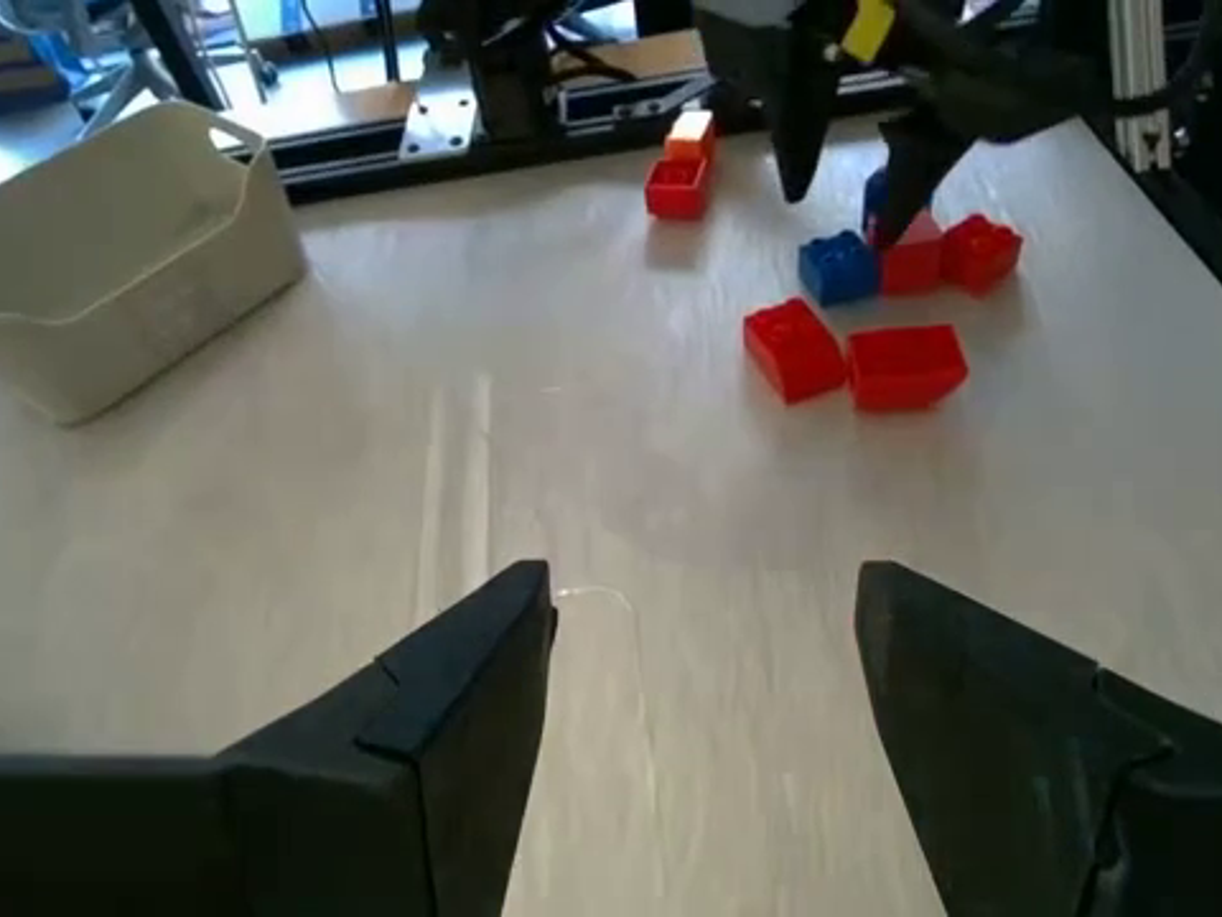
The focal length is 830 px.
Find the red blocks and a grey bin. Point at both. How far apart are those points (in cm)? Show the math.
Red blocks: at (864, 350), depth ≈ 37.4 cm
Grey bin: at (103, 227), depth ≈ 52.4 cm
Gap in the image plane ≈ 45.2 cm
Depth gap = 52.4 - 37.4 = 15.0 cm
Distance = sqrt(gap in the image plane^2 + depth gap^2) = sqrt(45.2^2 + 15.0^2) = 47.6 cm
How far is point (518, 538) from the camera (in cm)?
36.4
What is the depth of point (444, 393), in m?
0.432
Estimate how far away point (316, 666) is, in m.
0.337
